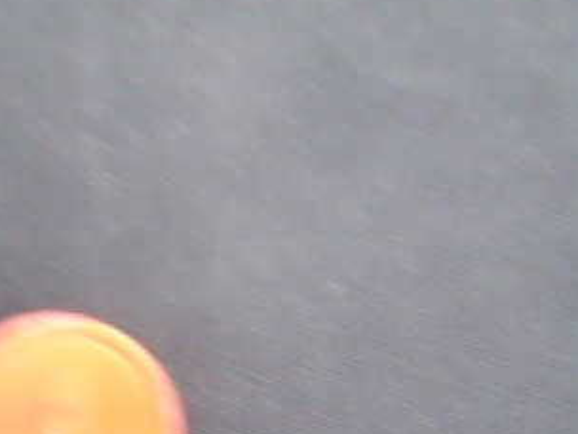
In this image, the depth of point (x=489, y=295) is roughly 0.288 metres.
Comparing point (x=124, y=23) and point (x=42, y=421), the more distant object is point (x=124, y=23).
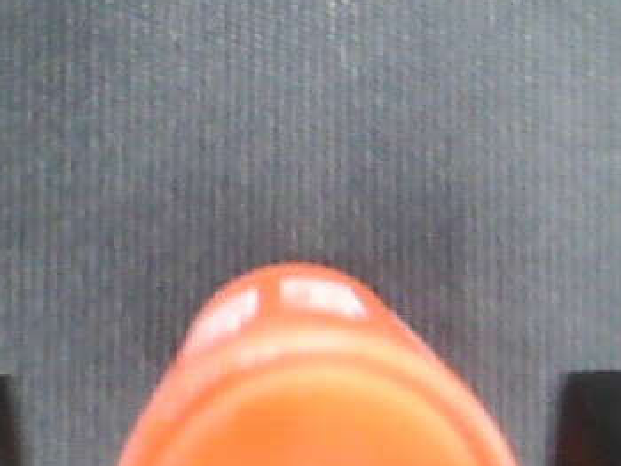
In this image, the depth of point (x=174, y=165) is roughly 0.167 metres.
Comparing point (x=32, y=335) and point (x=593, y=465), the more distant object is point (x=32, y=335).
